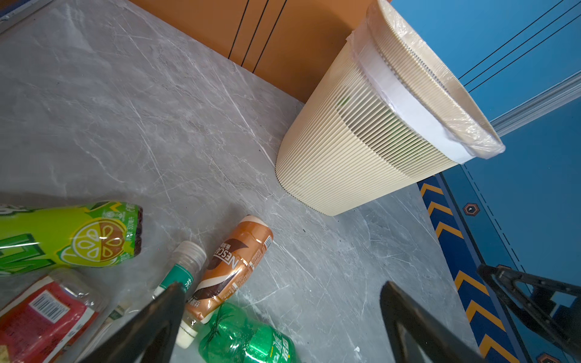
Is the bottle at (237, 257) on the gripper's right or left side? left
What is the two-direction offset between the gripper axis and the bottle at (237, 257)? left by 2.3 inches / down by 4.8 inches
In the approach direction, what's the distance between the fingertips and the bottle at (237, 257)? around 5.4 inches
